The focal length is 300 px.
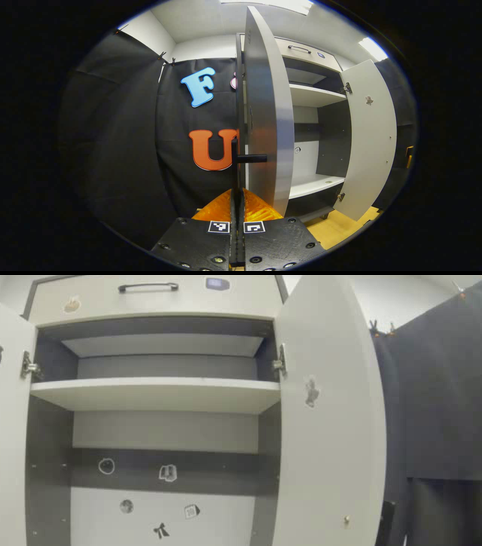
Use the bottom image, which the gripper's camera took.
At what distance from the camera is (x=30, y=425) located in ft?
1.608

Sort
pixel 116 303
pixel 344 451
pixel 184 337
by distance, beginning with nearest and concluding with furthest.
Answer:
pixel 344 451, pixel 116 303, pixel 184 337

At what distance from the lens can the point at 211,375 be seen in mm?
838

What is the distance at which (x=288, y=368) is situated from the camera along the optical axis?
0.514 metres

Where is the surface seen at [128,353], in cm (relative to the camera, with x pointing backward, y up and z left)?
(-79.2, 19.4, 30.2)

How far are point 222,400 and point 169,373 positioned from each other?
0.253m

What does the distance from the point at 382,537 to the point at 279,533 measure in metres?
0.894

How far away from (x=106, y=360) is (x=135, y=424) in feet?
0.784

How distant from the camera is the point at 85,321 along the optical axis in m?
0.519

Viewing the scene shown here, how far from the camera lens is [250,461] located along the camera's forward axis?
834mm

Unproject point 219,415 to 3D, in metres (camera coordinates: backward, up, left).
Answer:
(-0.842, -0.017, 0.062)

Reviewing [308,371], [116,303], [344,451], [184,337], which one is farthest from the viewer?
[184,337]

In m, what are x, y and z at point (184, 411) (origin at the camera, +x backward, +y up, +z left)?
(-0.828, -0.004, 0.157)

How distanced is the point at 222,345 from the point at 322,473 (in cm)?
50.0

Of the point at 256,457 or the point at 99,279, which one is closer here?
the point at 99,279

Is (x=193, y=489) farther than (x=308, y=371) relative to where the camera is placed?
Yes

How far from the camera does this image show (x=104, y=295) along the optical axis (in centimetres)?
53.5

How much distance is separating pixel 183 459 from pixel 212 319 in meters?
0.442

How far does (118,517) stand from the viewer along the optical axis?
2.404 ft

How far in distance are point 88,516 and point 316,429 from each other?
0.699 metres

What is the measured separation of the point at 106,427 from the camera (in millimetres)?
781

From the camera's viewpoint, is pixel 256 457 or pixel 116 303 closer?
pixel 116 303

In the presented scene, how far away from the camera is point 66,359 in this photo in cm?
69.1
